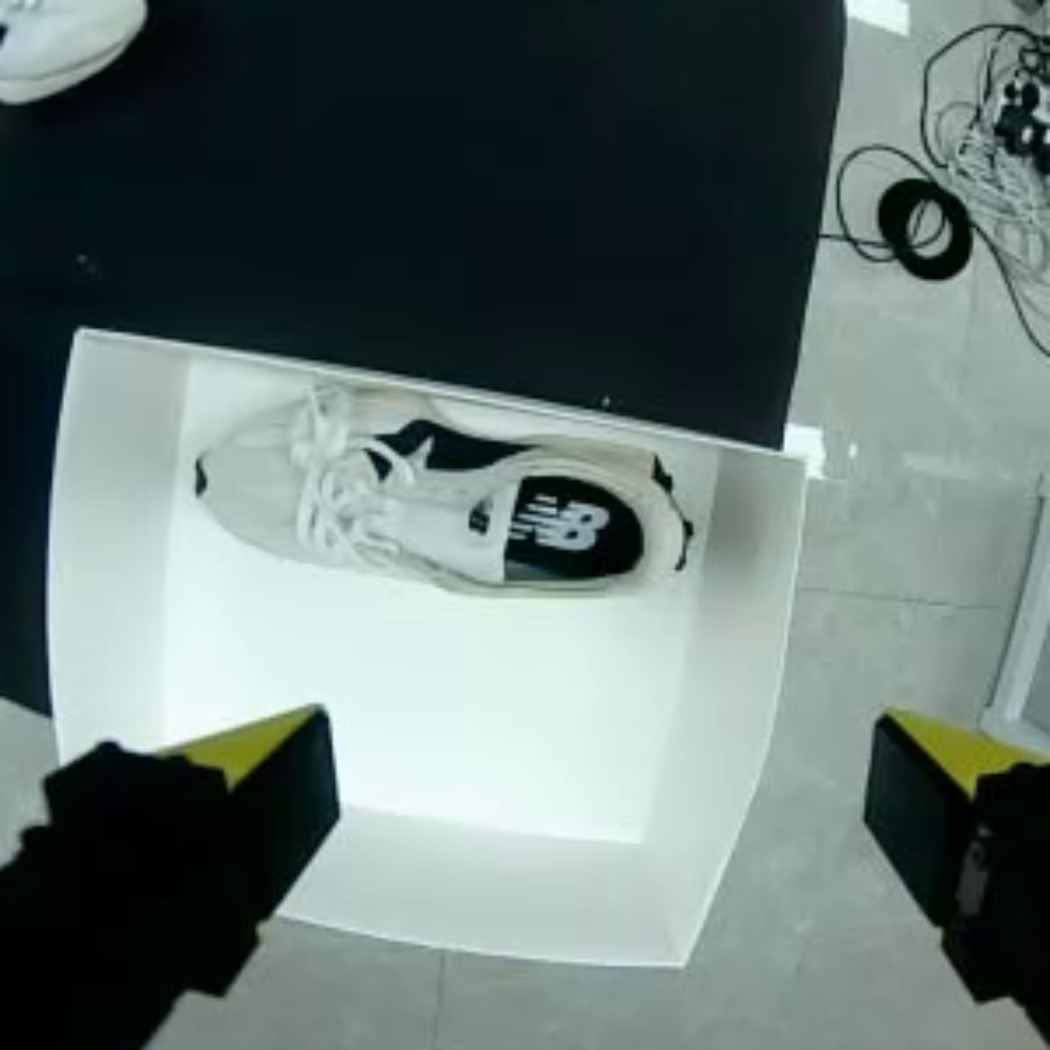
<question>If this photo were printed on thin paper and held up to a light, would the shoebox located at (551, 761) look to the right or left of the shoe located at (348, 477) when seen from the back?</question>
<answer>left</answer>
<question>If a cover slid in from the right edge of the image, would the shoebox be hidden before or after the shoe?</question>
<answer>before</answer>
